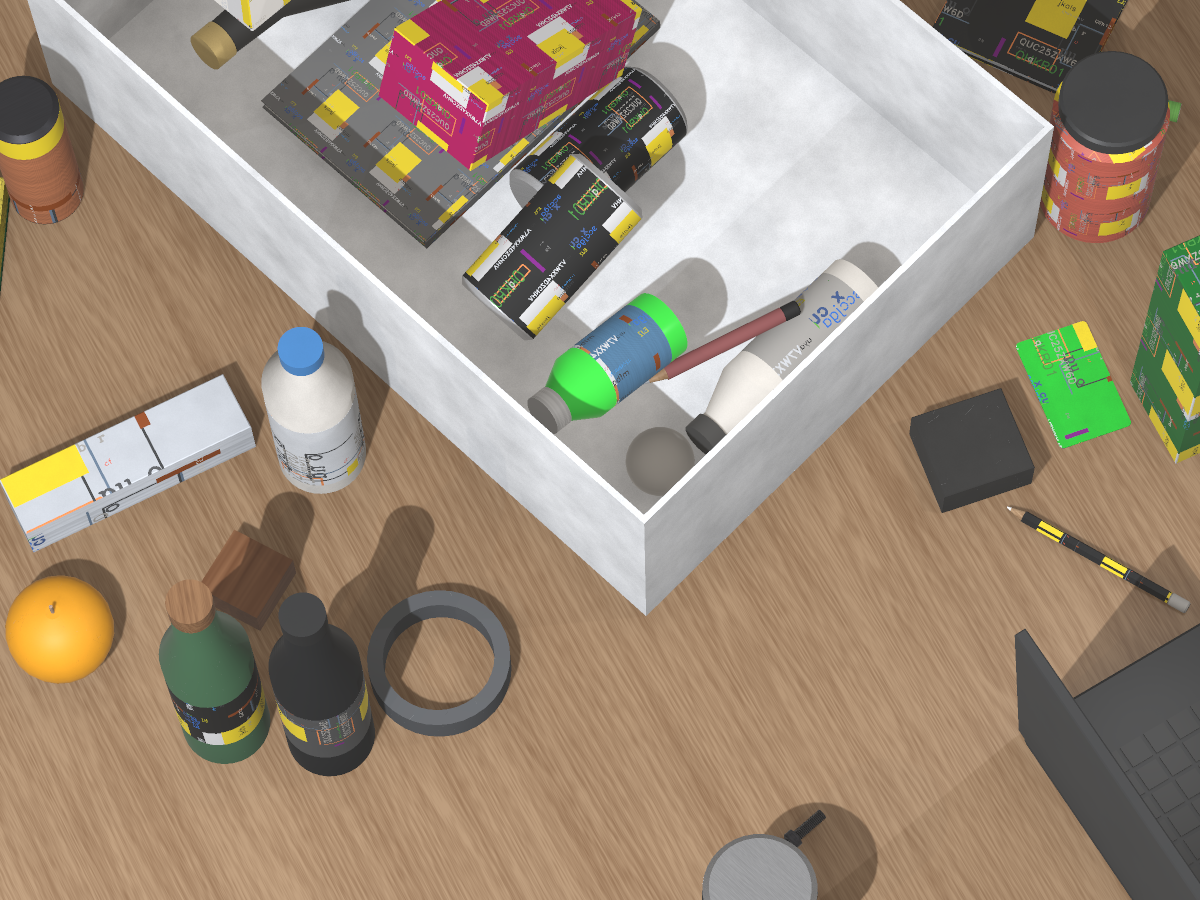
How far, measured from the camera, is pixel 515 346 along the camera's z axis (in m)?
2.876

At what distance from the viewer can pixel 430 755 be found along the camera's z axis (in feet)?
9.059

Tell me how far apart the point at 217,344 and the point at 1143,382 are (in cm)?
65.2

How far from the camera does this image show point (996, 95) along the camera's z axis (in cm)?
277.1

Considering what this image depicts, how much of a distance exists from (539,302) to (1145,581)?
1.503 ft

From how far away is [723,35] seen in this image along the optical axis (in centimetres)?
297.0

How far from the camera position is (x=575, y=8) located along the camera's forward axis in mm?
2832

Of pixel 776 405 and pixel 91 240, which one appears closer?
pixel 776 405

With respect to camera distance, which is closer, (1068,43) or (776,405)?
(776,405)

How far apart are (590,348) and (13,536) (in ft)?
1.402

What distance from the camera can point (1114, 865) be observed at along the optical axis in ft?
8.853

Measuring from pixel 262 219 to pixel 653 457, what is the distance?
0.316m

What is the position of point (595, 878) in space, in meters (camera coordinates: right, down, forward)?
(-0.003, 0.287, 2.725)

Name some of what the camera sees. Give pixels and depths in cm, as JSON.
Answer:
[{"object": "can", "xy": [609, 134], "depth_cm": 286.7}, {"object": "block", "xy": [248, 579], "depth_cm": 278.7}]

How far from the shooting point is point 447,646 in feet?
9.160

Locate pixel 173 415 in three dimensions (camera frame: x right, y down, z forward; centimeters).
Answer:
(-29.6, -2.4, 282.3)

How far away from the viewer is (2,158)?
2836 millimetres

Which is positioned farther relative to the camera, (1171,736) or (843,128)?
(843,128)
